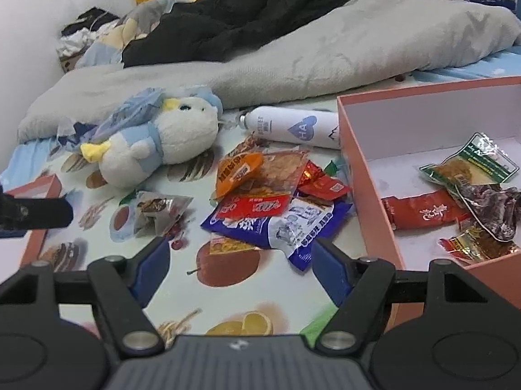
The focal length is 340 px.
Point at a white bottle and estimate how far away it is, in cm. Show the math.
Pixel: (274, 123)
Edge pixels: (288, 142), (292, 108)
Size in the image = √((292 - 288)² + (142 - 108)²) = 34 px
Real size ≈ 5.8 cm
Distance from the camera = focal length · real size / size in the image = 340 · 5.8 / 34 = 58.0 cm
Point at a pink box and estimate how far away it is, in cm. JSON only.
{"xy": [392, 131], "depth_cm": 46.8}
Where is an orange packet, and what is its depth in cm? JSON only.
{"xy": [233, 170], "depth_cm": 49.0}
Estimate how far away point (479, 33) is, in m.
0.649
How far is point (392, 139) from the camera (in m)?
0.475
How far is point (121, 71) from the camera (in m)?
0.874
